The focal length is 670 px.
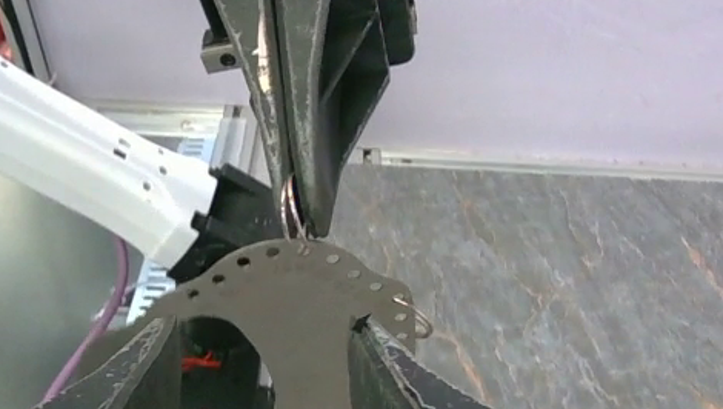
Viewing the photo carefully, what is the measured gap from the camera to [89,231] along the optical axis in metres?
0.599

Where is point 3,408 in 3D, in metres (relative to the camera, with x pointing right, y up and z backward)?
(-0.270, -0.153, -0.460)

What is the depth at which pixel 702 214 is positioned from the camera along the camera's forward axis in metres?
0.689

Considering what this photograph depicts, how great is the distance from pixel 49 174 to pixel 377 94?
0.247 m

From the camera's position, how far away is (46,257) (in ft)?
1.876

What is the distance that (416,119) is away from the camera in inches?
30.37

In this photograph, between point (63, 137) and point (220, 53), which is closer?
point (220, 53)

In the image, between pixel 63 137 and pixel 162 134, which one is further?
pixel 162 134

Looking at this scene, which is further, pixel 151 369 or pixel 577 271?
pixel 577 271

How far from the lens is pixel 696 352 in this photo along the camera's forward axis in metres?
0.566

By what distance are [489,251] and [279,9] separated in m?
0.471

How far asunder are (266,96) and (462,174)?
0.533 meters

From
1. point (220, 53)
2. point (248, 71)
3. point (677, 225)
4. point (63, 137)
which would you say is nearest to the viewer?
point (248, 71)

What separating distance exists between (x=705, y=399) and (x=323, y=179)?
46.4 centimetres

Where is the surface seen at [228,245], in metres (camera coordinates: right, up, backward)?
(-0.085, -0.026, -0.414)

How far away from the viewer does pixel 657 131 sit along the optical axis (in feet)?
2.573

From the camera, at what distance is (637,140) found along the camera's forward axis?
2.600 ft

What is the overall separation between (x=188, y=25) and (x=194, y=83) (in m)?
0.071

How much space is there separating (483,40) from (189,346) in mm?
428

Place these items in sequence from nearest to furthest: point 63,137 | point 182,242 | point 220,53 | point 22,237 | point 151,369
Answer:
1. point 151,369
2. point 220,53
3. point 63,137
4. point 182,242
5. point 22,237

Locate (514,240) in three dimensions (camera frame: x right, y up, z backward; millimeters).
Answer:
(139, -35, -642)

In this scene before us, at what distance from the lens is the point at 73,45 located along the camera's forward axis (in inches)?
27.36

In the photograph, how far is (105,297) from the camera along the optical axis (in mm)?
546
